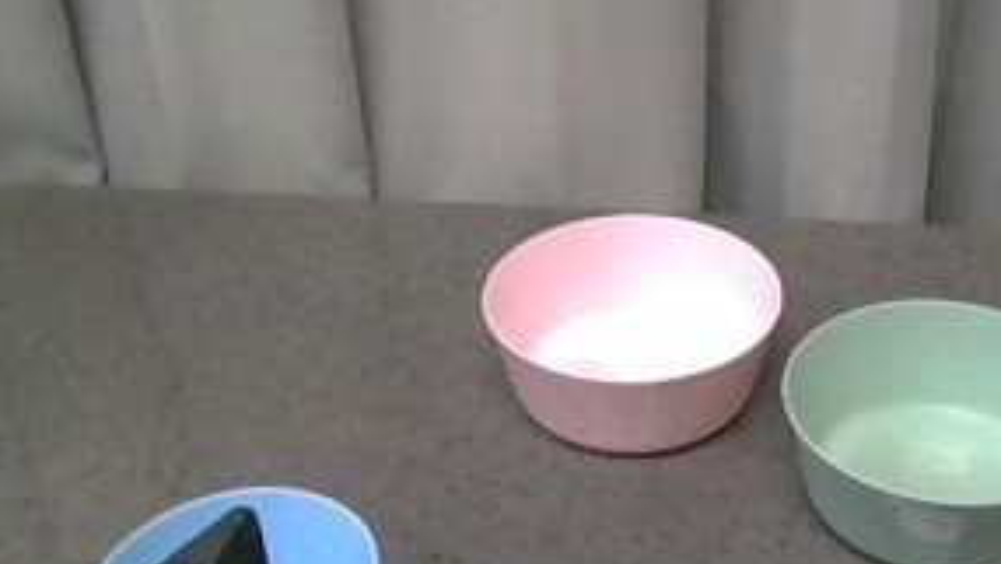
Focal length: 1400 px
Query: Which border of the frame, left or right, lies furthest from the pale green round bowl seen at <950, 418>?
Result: left
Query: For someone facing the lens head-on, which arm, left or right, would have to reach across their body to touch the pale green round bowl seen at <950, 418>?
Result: right
